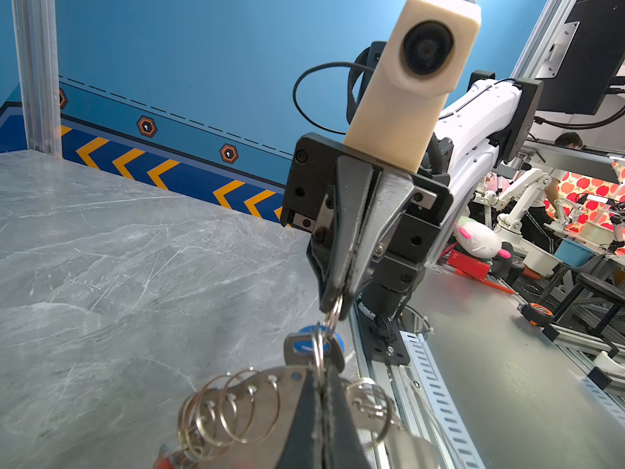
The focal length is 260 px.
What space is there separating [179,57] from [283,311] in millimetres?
571

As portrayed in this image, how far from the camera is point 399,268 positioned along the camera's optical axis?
0.559ft

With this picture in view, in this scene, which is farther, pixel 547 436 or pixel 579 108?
pixel 579 108

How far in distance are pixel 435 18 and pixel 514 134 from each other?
0.37 meters

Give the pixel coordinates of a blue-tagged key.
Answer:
(302, 346)

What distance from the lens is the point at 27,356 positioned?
0.25 meters

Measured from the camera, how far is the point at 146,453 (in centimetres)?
21.6

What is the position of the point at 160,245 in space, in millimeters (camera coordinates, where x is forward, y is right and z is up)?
(446, -251, -16)

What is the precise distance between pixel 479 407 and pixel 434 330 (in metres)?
0.14

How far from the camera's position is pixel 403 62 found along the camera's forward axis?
4.60 inches

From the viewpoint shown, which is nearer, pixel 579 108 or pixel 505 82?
pixel 505 82

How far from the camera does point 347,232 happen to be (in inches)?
4.52

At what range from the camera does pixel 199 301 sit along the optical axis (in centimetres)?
36.6

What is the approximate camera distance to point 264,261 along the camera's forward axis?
498 mm

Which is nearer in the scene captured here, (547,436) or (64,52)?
(547,436)

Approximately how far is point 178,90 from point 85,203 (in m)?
0.31

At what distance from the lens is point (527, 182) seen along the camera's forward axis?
1042 millimetres

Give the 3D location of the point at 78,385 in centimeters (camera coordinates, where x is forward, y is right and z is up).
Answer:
(24.1, -20.5, -12.4)
